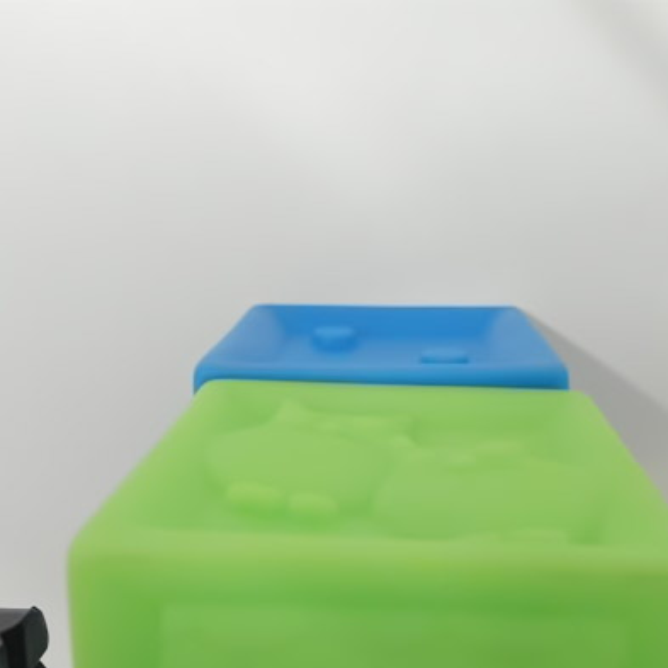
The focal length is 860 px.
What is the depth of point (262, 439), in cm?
9.3
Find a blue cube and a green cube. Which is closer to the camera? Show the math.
Blue cube: pixel (320, 344), depth: about 13.9 cm
Green cube: pixel (362, 599), depth: about 7.1 cm
Depths: 7.1 < 13.9
Closer: green cube
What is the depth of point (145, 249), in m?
0.165
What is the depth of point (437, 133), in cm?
16.0
